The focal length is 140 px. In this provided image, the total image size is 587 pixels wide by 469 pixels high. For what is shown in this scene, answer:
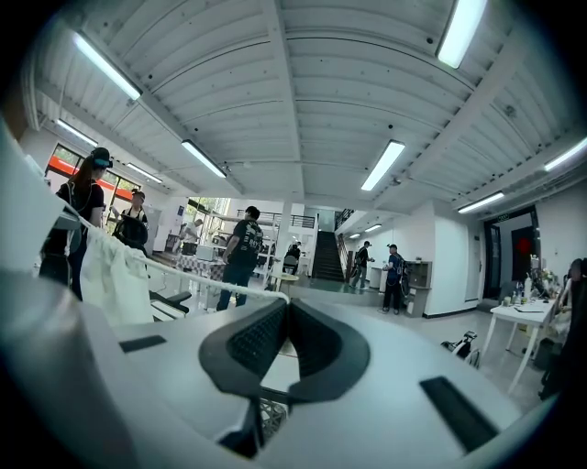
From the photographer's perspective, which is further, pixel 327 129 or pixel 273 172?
pixel 273 172

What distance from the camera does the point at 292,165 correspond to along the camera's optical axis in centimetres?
242.0

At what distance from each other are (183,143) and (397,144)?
292.9 cm

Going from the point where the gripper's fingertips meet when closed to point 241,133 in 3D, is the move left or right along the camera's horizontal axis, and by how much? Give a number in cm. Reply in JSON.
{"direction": "left", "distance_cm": 80.5}

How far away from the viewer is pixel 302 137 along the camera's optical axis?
1.89 m

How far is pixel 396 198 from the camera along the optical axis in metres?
2.91

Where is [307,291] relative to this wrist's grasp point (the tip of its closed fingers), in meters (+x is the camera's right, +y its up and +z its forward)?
(0.430, -1.561, 3.331)

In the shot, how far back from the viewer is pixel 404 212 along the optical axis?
10.829ft

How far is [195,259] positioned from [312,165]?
2632mm

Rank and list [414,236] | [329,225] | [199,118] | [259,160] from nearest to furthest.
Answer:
[199,118] < [259,160] < [414,236] < [329,225]

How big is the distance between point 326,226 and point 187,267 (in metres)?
4.16

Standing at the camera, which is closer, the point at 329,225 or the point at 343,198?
the point at 343,198

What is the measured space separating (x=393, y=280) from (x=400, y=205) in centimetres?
202.0

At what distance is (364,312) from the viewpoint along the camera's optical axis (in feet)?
8.87

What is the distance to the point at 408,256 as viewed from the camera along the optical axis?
3.12 meters

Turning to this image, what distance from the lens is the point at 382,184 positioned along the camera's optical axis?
262.9cm

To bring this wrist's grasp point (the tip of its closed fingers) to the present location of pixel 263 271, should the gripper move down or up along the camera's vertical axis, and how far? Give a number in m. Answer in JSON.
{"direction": "down", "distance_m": 0.900}

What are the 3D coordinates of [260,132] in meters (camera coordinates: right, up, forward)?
(-0.495, 1.544, 1.863)

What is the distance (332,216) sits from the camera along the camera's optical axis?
4702 millimetres

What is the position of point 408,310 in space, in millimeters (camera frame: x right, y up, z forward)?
(2722, -1855, 2364)

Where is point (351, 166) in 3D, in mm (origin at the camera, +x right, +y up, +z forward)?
(1120, 1203, 2313)

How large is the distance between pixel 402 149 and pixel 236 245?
2.39 meters

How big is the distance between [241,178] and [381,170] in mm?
3147

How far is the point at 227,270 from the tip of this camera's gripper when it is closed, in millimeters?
1958

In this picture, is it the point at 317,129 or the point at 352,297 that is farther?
the point at 352,297

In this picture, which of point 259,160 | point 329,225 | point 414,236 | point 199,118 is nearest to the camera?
point 199,118

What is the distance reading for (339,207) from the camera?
11.835 ft
